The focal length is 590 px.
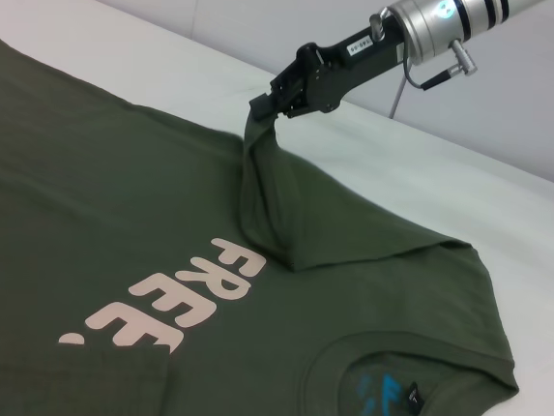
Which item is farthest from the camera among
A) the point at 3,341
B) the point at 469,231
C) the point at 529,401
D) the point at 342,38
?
the point at 342,38

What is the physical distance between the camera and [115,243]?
412 mm

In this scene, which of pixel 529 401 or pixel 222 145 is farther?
pixel 222 145

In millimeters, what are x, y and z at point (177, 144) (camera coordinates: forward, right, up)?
(581, -98, 62)

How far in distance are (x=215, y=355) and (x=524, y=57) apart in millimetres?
623

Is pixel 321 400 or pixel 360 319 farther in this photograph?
pixel 360 319

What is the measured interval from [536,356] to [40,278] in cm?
34.0

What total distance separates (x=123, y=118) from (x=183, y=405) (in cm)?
37.8

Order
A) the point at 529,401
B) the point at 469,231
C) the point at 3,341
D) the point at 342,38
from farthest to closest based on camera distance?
the point at 342,38
the point at 469,231
the point at 529,401
the point at 3,341

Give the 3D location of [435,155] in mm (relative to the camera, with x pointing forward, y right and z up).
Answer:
(772, 207, 69)

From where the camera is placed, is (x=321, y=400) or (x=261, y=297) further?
(x=261, y=297)

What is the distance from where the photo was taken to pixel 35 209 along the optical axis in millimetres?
425

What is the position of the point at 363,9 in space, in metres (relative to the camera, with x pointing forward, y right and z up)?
(0.834, 0.121, 0.279)

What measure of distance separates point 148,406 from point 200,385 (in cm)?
3.2

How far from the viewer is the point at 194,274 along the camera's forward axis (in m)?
0.403

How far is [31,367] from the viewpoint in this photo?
299 mm

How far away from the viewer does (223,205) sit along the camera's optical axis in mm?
498

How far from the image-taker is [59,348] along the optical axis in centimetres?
31.4

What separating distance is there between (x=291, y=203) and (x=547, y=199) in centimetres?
39.2

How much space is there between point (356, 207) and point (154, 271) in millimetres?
221

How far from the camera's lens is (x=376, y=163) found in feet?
2.258

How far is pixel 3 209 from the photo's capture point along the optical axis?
416 mm

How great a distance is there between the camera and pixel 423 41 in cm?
46.1
